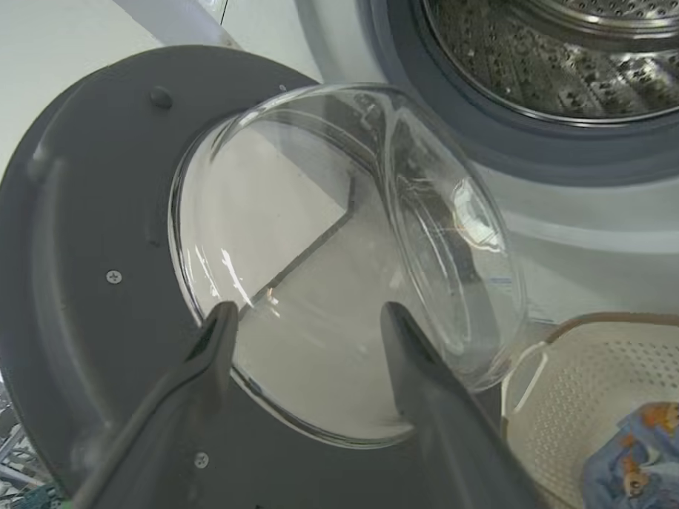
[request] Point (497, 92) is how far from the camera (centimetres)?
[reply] That's 37.7 cm.
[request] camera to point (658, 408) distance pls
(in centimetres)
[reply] Around 39.9 cm.
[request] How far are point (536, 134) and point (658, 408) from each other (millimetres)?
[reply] I get 310 mm.
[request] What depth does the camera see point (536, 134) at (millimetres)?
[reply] Somewhere near 364 mm.
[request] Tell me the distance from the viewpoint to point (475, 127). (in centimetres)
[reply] I'd say 39.1 cm.
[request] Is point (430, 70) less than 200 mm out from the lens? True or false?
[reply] false
